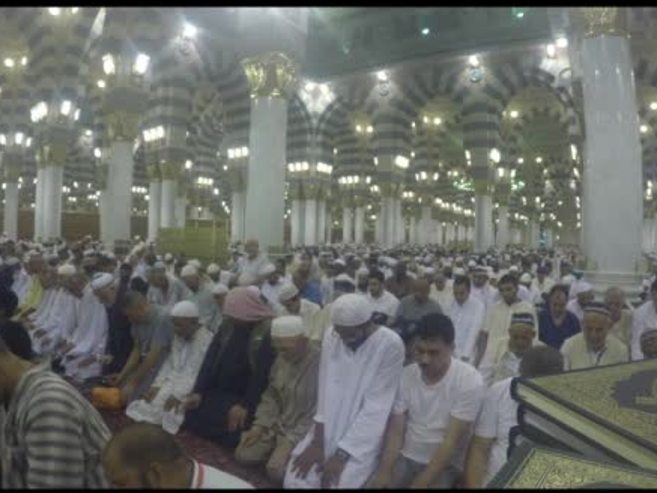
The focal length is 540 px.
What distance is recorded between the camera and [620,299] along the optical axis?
3.84m

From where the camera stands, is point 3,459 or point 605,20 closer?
point 3,459

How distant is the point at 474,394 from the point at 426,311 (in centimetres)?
224

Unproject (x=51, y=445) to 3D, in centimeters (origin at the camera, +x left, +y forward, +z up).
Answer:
(70, 134, -50)

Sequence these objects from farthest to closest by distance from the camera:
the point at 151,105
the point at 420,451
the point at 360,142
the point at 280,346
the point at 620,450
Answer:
the point at 360,142 > the point at 151,105 > the point at 280,346 > the point at 420,451 > the point at 620,450

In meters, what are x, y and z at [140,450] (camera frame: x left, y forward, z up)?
(0.41, 1.18, -0.45)

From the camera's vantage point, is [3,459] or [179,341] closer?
[3,459]

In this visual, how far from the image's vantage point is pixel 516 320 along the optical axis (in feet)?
9.17

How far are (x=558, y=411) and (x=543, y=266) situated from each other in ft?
24.4

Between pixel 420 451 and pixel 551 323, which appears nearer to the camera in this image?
pixel 420 451

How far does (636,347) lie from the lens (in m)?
3.70

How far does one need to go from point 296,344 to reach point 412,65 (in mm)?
15017

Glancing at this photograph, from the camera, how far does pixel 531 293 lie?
5.82 meters

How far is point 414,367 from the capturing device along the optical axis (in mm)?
2306

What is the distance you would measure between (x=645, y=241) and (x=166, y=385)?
994 inches

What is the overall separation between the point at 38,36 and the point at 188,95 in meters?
3.36

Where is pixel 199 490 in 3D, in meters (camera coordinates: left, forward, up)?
(0.28, 1.15, -0.52)

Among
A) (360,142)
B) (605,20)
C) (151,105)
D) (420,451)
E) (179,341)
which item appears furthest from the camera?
(360,142)

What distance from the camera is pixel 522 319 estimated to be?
279 centimetres

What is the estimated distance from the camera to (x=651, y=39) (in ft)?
48.9

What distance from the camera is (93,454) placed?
141 cm

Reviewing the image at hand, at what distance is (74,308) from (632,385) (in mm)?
4596

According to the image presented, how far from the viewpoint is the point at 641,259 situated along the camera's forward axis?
20.5 ft
